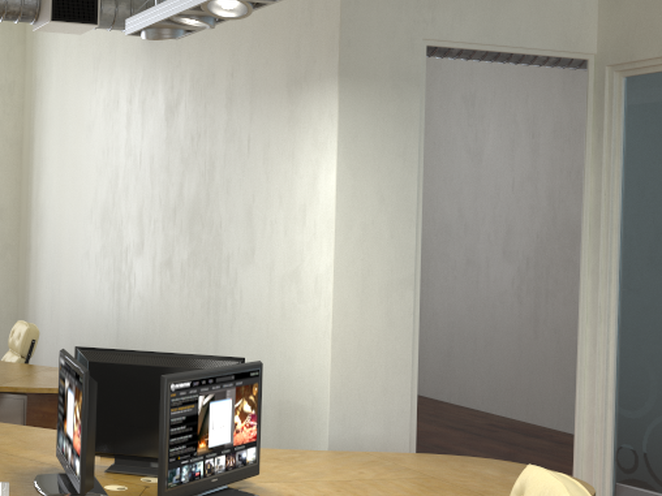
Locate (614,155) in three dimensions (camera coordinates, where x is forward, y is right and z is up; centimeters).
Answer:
(761, 166, 57)

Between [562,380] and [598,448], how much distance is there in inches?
184

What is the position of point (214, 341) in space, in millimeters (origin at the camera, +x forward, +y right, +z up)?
(8153, -809, -659)

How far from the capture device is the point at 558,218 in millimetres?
12368

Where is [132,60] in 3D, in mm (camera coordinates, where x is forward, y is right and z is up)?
(9708, -1658, 1596)

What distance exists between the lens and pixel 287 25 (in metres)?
7.33

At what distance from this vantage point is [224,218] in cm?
805

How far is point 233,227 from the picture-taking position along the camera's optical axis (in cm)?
792

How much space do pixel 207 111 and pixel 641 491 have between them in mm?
3676

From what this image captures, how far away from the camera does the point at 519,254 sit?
12854mm

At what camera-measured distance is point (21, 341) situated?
9.45 metres

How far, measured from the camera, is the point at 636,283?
24.6 feet

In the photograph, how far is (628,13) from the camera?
24.5ft

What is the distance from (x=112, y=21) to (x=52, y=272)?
346 centimetres

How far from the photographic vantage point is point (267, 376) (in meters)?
7.45

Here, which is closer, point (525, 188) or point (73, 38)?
point (73, 38)

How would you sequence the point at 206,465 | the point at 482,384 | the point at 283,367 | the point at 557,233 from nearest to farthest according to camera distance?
the point at 206,465
the point at 283,367
the point at 557,233
the point at 482,384

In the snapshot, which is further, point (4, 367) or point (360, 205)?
point (4, 367)

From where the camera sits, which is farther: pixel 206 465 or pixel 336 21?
pixel 336 21

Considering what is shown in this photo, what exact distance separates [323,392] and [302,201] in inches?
45.3

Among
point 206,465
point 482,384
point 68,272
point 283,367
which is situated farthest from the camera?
point 482,384

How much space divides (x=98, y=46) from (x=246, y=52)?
3151 mm

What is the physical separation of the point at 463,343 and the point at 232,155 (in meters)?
6.26
